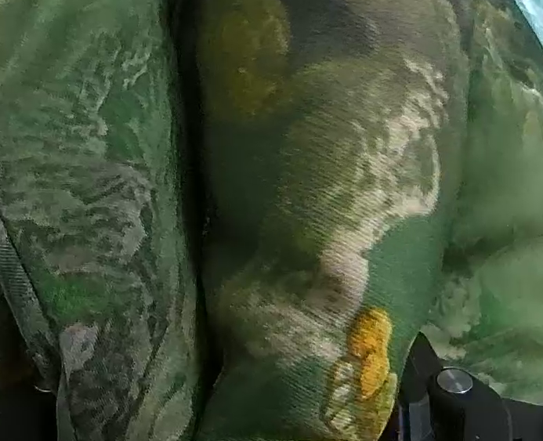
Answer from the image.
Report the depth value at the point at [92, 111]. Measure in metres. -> Its depth is about 0.068 m.
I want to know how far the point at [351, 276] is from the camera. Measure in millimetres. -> 65 mm or so.
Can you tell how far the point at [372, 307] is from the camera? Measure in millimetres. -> It's roughly 66 mm from the lens.
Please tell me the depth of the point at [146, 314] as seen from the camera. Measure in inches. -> It's 2.7 in away.
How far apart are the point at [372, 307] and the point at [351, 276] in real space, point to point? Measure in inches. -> Looks like 0.2 in.
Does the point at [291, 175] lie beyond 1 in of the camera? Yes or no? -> yes
